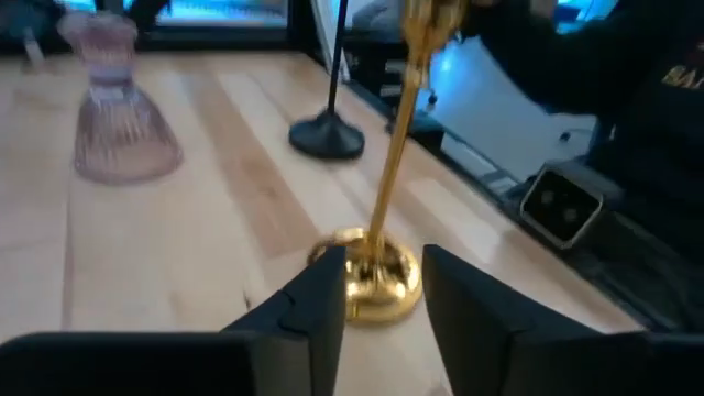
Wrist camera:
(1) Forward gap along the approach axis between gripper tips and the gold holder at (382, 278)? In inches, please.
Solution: Still 2.9 inches.
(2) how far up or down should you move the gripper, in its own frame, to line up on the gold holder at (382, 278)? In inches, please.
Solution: The gripper should go 2.0 inches down.
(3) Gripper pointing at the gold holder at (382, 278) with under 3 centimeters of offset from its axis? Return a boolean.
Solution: false
